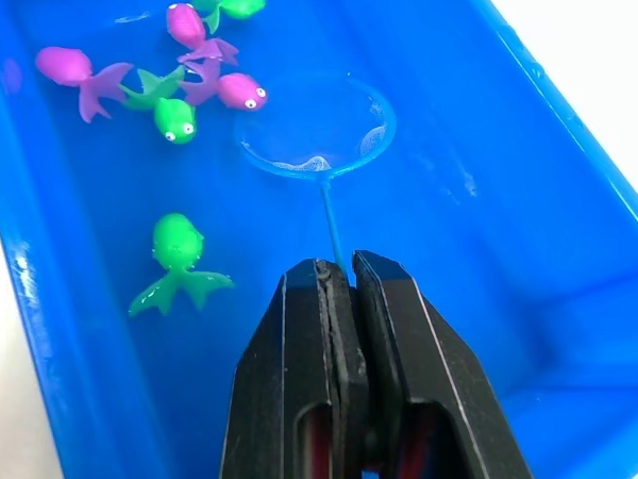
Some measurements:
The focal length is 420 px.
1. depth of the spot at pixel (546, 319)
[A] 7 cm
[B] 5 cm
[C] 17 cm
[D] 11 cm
C
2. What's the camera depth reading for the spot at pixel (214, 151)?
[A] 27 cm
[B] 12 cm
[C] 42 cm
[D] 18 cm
D
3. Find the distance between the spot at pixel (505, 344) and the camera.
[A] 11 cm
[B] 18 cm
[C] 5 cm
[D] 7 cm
B
